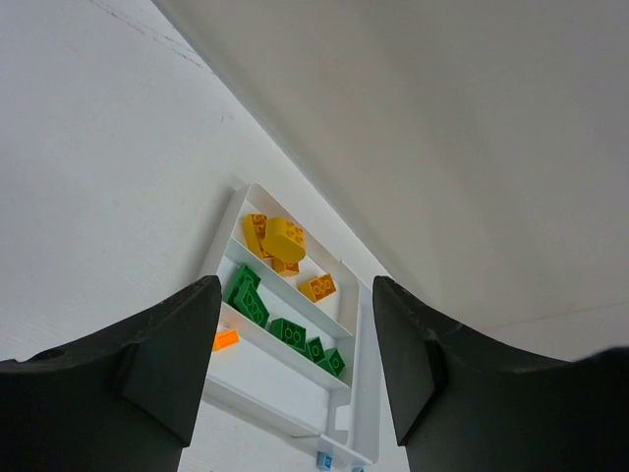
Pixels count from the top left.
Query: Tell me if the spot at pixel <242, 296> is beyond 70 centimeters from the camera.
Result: No
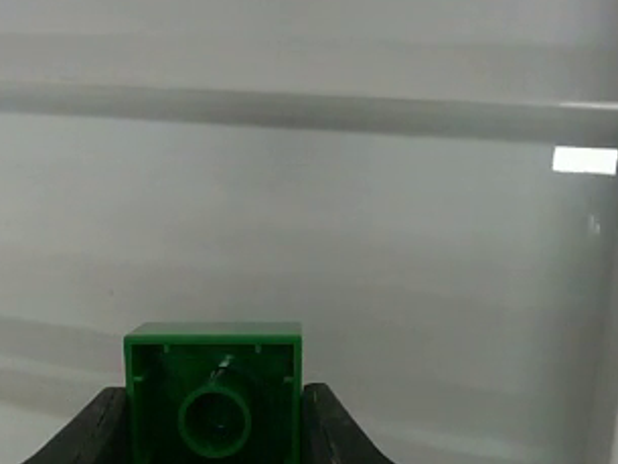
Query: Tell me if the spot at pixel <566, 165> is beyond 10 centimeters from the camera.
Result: Yes
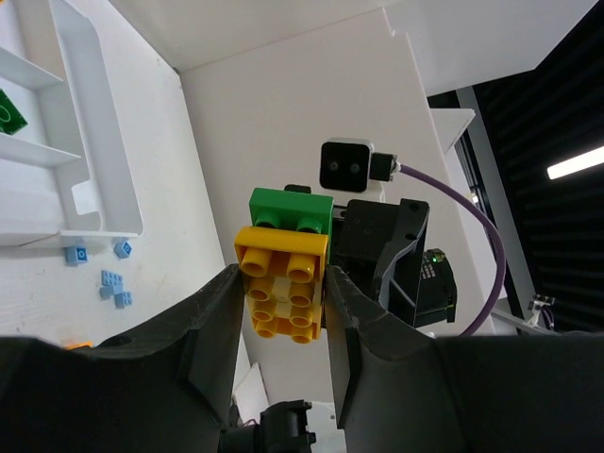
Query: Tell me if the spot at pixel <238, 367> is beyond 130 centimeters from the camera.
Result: No
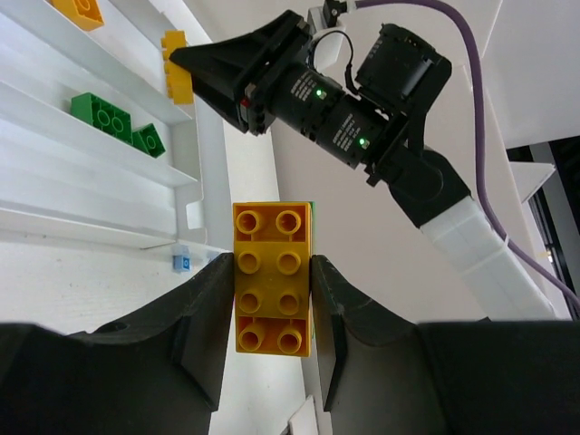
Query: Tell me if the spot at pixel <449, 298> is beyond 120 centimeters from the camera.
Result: No
